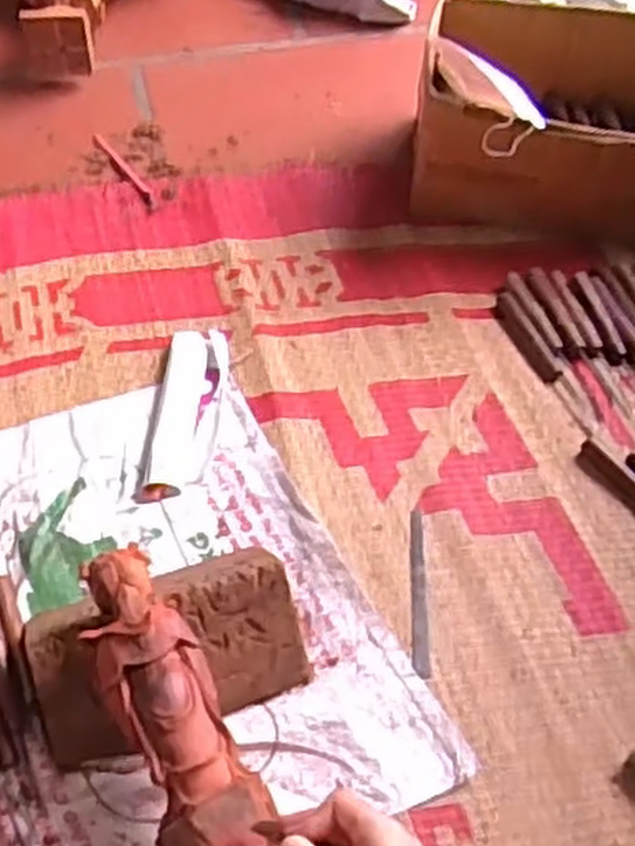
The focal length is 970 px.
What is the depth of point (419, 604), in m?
0.841
